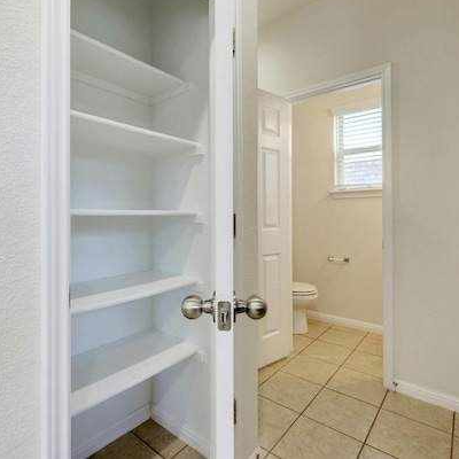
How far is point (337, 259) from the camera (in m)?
3.121
